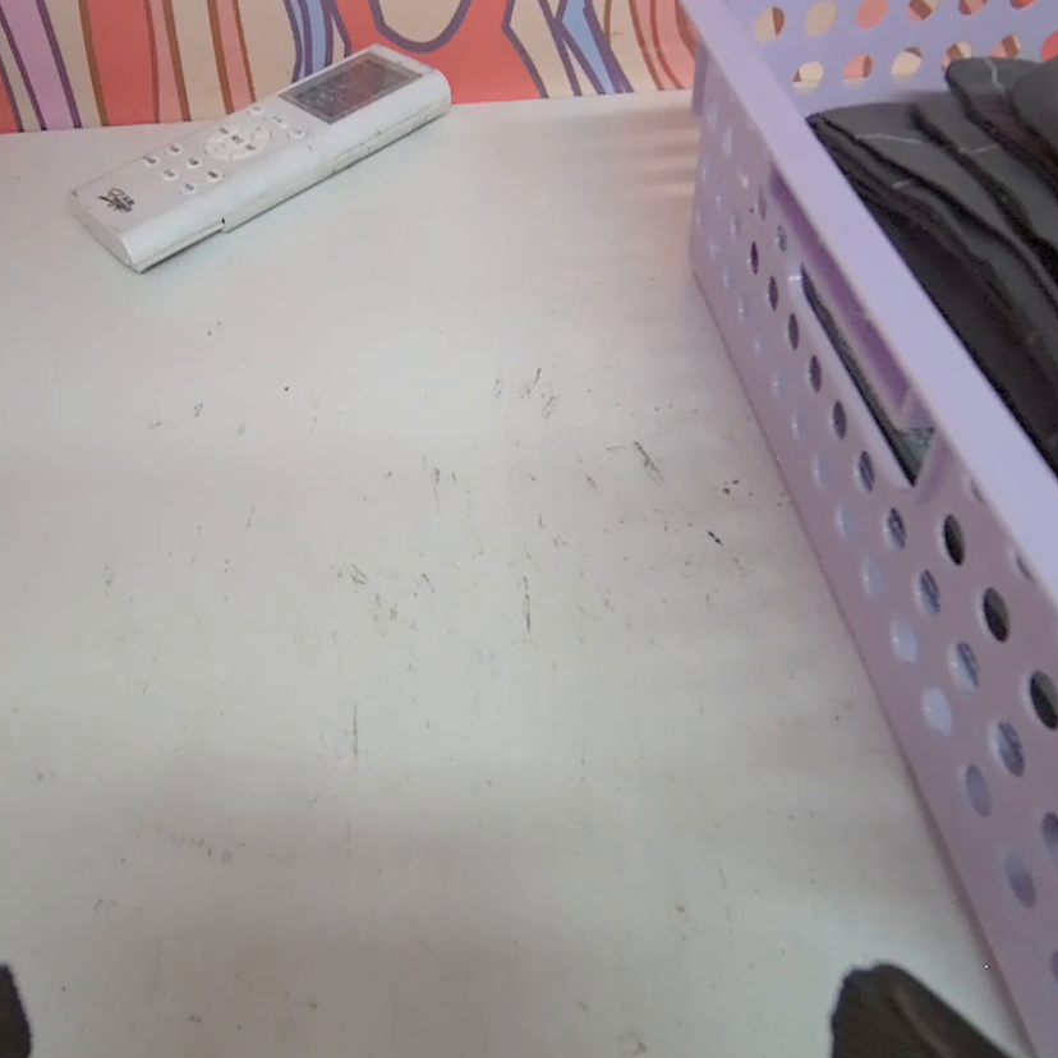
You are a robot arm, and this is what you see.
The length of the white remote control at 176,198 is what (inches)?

6.2 in

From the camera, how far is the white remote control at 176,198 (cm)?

32.5 cm

